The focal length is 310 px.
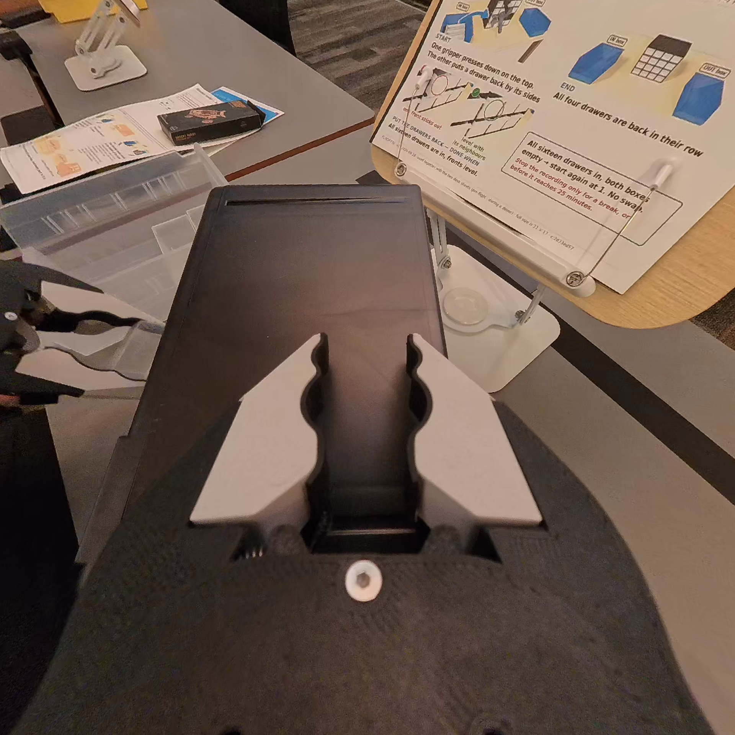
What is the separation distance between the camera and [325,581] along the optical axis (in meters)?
0.049

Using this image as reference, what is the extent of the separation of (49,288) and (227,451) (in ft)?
0.956

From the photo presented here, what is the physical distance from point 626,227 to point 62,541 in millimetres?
588

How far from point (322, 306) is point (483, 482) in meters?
0.129

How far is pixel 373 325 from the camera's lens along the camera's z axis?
0.165 m

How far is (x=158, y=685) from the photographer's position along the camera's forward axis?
0.039 metres

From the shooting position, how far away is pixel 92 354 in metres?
0.417

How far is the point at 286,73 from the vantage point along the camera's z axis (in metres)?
0.783

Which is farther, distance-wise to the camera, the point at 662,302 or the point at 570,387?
the point at 570,387

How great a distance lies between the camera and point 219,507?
6.4cm

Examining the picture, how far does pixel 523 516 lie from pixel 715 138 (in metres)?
0.299

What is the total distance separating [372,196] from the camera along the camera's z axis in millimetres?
216

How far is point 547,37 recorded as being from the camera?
243 millimetres

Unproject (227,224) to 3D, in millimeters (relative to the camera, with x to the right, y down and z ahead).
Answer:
(-93, -95, 205)

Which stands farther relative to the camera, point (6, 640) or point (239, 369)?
point (6, 640)

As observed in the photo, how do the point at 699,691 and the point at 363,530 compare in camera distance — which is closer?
the point at 363,530

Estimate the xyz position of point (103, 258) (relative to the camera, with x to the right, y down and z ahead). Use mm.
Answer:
(-422, -174, 493)
